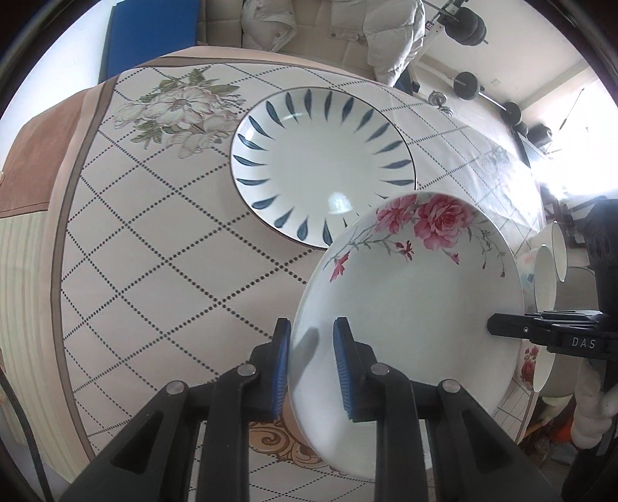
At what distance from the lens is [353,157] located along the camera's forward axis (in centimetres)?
23.3

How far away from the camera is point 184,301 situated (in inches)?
7.29

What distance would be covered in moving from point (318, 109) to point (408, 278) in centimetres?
20.0

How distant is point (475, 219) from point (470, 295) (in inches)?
2.39

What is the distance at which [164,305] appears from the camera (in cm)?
18.1

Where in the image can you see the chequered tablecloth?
(154, 239)

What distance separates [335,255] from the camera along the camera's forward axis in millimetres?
116

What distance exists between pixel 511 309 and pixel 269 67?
379 millimetres

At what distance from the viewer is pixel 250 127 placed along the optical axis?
19.3 cm

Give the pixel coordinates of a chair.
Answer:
(325, 32)

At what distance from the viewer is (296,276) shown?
20.8cm

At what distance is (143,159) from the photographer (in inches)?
7.36

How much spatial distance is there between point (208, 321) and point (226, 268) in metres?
0.049

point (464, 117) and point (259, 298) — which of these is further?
point (464, 117)

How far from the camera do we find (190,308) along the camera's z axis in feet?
0.609

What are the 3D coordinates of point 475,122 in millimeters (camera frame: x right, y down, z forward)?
(1402, -1198, 1383)

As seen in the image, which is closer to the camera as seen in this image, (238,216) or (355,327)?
(355,327)

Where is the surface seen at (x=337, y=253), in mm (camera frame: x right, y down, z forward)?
(13, -5, 117)

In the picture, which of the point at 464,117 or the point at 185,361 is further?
the point at 464,117

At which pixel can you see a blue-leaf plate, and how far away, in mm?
(320,162), 225 mm
